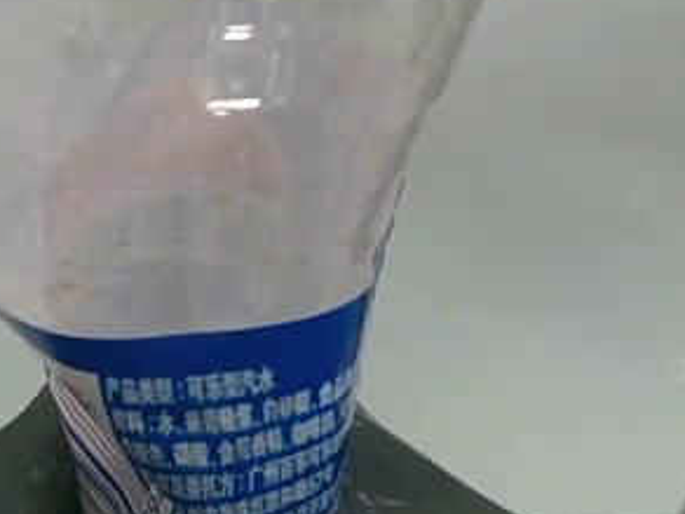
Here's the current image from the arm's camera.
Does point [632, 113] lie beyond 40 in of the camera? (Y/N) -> N
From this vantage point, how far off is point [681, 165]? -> 16.6 in
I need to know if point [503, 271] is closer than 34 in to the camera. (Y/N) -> Y
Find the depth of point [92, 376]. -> 3.0 in
